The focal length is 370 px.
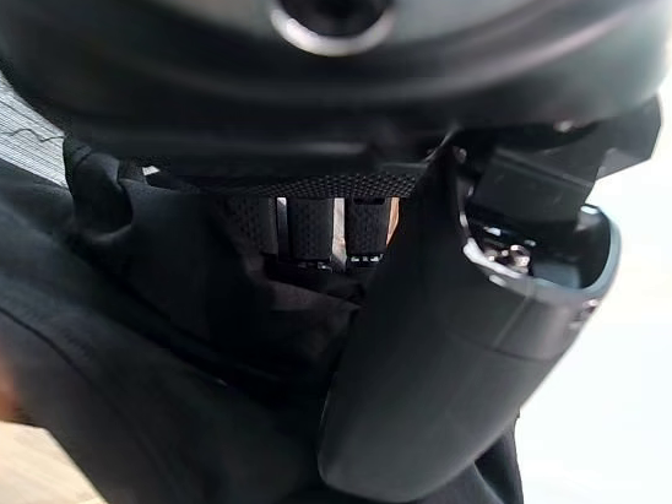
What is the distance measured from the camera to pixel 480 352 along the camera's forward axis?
61 mm

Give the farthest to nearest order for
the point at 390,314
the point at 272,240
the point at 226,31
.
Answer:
the point at 272,240, the point at 390,314, the point at 226,31

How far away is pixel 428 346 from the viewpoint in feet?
0.212

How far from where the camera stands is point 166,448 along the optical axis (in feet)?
0.319

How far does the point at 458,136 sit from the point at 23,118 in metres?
0.848

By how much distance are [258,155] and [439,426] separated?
62 millimetres

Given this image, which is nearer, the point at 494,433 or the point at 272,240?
the point at 494,433

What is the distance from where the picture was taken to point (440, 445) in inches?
2.97

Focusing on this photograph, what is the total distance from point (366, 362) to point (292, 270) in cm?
5.4

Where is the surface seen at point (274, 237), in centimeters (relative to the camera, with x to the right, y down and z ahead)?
(-1.9, -0.4, 11.6)

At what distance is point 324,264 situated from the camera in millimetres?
128

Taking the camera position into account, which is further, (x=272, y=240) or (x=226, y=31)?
(x=272, y=240)

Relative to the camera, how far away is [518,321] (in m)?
0.057

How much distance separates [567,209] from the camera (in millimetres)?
61

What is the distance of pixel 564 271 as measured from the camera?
0.062m

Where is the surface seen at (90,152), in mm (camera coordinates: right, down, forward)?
(-89, -36, 139)

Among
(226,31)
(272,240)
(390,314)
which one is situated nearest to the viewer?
(226,31)

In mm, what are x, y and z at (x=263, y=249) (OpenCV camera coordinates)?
(-22, -1, 114)

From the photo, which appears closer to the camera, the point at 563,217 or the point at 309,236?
the point at 563,217

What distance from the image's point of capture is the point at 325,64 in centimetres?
4.7

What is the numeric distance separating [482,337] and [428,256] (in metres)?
0.016

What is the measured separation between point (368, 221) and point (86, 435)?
101mm
